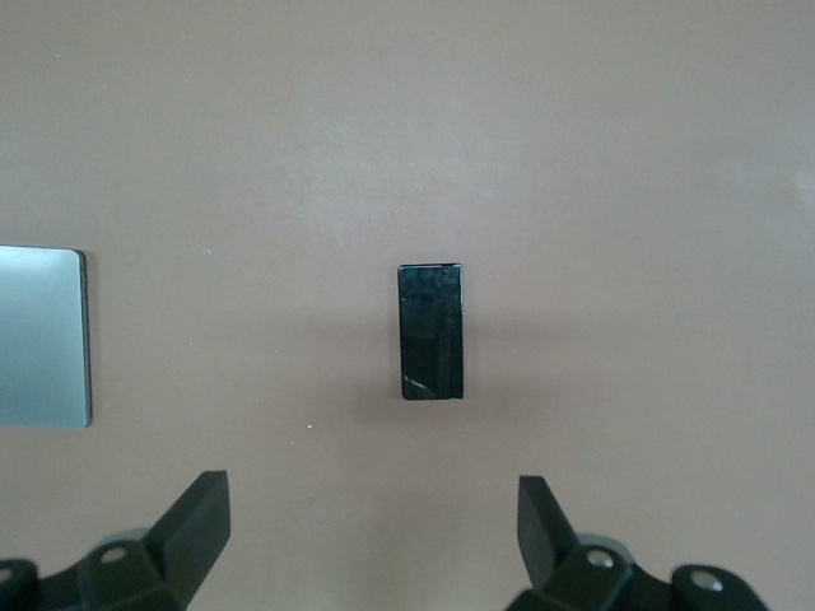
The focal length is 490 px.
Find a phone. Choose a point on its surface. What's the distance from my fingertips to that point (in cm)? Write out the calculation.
Where the fingertips would meet: at (378, 486), depth: about 16.4 cm
Phone: at (433, 330), depth: about 56.1 cm
Forward = object depth - fingertip depth = 56.1 - 16.4 = 39.7 cm
Right of the fingertips: about 3.7 cm
Down from the fingertips: about -3.4 cm
Distance = sqrt(forward^2 + right^2 + down^2) = sqrt(39.7^2 + 3.7^2 + (-3.4)^2) = 40.0 cm
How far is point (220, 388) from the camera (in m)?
0.581
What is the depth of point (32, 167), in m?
0.546
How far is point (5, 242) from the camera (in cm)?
55.7
